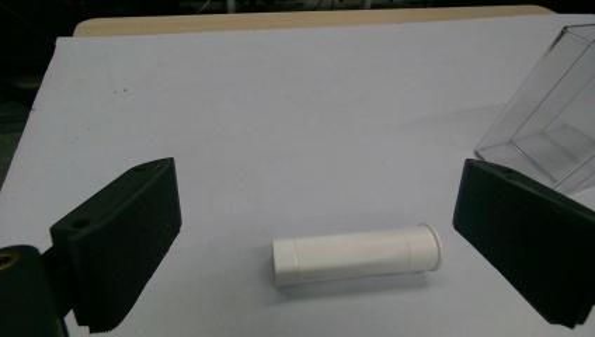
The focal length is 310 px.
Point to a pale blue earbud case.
not visible
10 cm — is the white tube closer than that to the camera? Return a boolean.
false
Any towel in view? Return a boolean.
false
